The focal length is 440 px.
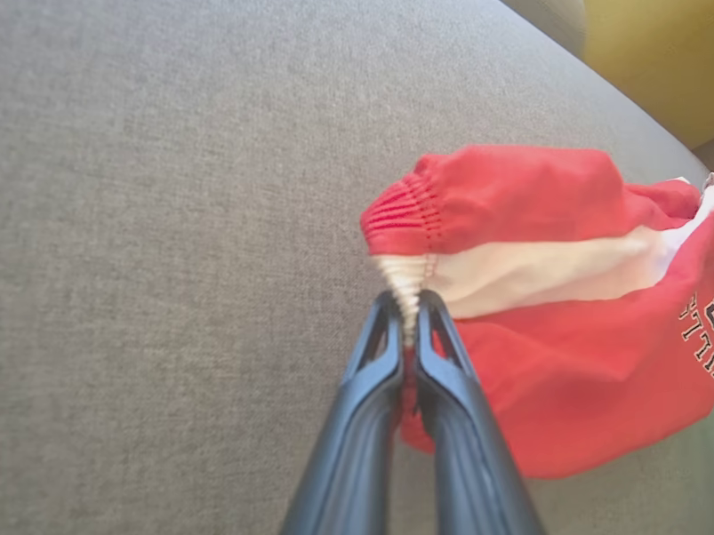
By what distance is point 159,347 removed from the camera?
12.4cm

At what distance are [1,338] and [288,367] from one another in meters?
0.071

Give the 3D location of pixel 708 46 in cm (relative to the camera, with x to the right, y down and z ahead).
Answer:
(55.3, -35.1, 61.0)

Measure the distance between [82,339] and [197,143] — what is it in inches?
2.77

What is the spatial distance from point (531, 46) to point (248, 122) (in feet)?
0.997

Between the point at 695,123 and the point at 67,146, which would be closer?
the point at 67,146

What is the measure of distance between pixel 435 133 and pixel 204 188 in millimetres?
125

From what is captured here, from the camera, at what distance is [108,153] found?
0.135 meters

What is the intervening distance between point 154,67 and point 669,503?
34.4cm

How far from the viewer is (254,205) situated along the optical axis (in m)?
0.153

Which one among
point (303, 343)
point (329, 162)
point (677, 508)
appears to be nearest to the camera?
point (303, 343)

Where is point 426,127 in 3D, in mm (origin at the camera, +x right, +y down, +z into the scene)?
(36, -72, 219)

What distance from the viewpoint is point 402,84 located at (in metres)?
0.223

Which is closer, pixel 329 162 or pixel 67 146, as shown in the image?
pixel 67 146

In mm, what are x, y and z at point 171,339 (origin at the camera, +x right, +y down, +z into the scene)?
(-51, 20, 126)

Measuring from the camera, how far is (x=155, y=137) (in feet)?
0.472

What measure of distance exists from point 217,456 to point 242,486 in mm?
11

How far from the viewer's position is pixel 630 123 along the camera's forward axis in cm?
42.3

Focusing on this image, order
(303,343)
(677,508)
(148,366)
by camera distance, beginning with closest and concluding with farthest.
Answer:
(148,366), (303,343), (677,508)

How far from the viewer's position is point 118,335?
0.120m

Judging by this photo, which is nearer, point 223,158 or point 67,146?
point 67,146

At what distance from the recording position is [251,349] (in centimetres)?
13.6

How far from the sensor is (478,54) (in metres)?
0.286
